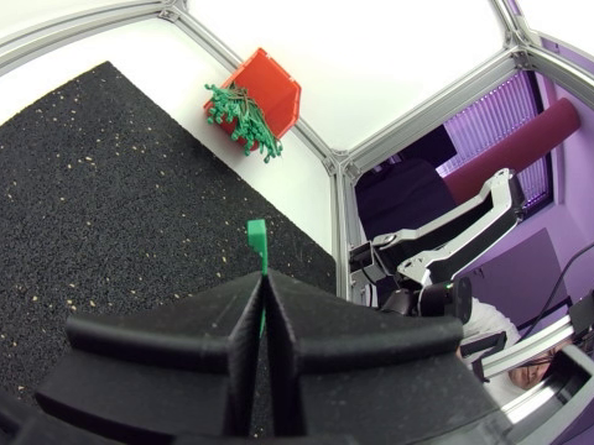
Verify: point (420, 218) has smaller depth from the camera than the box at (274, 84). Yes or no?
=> No.
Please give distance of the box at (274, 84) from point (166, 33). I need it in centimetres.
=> Approx. 29.8 cm.
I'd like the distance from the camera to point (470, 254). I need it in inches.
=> Approx. 14.0 in.
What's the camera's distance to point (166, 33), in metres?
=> Approx. 0.502 m.
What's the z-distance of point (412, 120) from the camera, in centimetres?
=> Approx. 73.6 cm.
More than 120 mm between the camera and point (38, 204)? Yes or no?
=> Yes.
